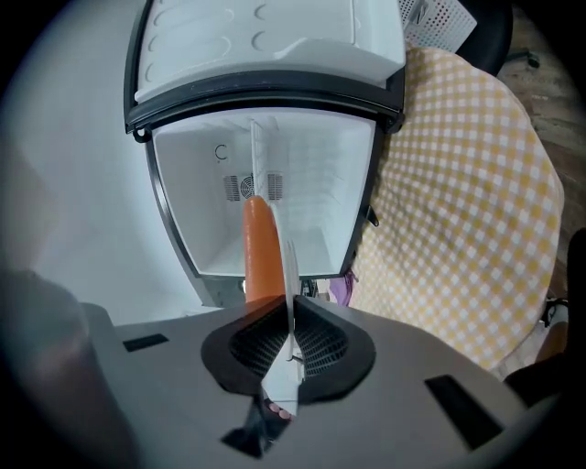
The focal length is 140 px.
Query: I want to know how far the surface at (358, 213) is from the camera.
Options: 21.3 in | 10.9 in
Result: 10.9 in
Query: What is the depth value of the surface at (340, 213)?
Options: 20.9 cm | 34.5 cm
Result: 34.5 cm
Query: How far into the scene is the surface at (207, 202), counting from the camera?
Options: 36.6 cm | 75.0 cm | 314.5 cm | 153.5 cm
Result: 36.6 cm
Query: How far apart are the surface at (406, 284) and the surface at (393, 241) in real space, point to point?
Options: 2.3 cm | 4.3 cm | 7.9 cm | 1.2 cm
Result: 7.9 cm
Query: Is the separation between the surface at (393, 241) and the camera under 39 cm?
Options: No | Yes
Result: Yes
